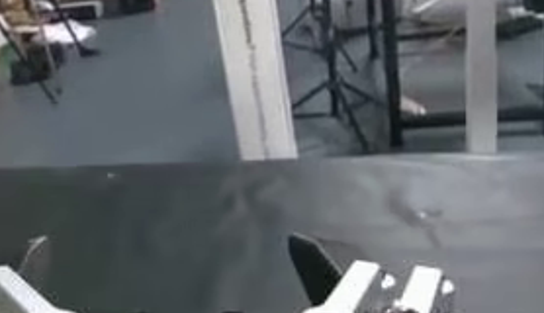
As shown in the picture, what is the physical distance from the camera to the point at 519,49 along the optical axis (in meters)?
3.13

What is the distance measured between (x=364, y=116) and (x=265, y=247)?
2.13 m

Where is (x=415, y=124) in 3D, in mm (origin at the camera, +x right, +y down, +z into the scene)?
(491, -121, 2423)

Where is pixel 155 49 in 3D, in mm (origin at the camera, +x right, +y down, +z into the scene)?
(-749, -684, 4059)

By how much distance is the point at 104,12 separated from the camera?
16.679ft

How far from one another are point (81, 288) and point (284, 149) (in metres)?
0.90

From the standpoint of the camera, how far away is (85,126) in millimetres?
3040

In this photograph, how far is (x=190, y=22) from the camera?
4545mm

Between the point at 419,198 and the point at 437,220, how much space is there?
0.03 meters

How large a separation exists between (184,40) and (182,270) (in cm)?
379.7

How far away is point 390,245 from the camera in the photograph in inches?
19.49

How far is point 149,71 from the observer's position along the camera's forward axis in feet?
12.05

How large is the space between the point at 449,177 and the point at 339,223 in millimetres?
111

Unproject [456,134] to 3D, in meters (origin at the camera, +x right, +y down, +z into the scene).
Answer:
(0.628, -0.087, 2.430)

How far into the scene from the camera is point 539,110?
2.49m

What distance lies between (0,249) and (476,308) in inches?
14.40

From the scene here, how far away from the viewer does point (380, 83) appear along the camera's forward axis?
9.327 ft

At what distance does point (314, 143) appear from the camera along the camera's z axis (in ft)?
8.01
